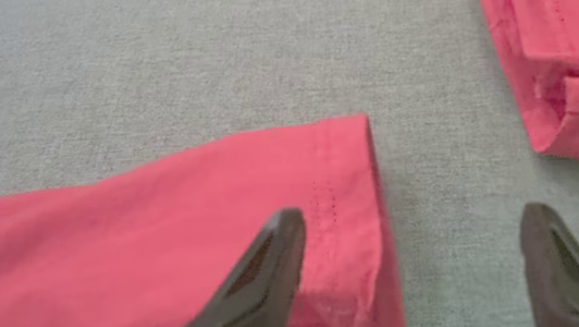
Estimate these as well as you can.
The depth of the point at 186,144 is 227 mm.
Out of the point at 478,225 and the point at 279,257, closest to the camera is the point at 279,257.
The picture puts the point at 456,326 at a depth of 156 mm.
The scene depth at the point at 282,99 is 232 mm.
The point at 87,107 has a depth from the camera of 255 mm.
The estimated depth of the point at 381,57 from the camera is 236 mm.
